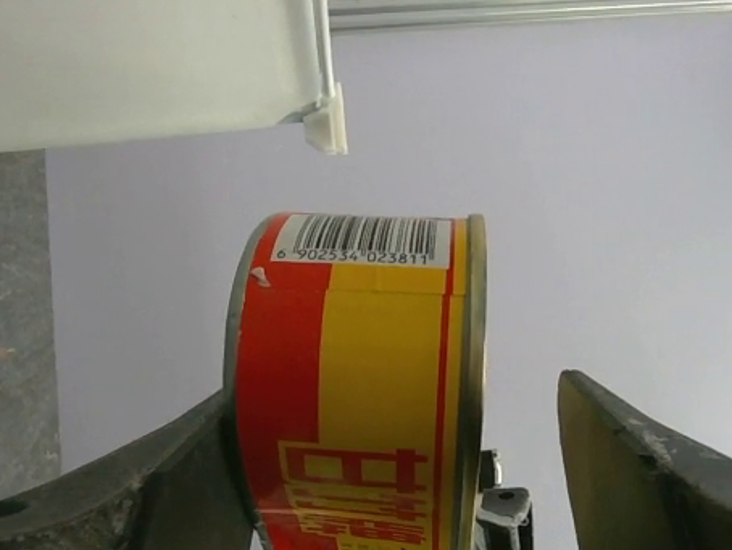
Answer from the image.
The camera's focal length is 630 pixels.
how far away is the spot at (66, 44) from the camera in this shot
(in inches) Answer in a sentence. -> The range from the camera to the spot at (66, 44) is 9.5 in.
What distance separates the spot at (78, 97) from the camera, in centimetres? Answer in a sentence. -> The camera is separated from the spot at (78, 97) by 27.8 cm.
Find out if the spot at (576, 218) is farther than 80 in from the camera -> nope
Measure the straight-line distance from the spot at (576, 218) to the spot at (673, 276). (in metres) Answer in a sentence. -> A straight line from the spot at (576, 218) to the spot at (673, 276) would be 0.143 m long.
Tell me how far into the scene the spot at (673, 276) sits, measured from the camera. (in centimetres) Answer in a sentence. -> In camera coordinates, the spot at (673, 276) has a depth of 76.1 cm.
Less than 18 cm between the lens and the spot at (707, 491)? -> yep
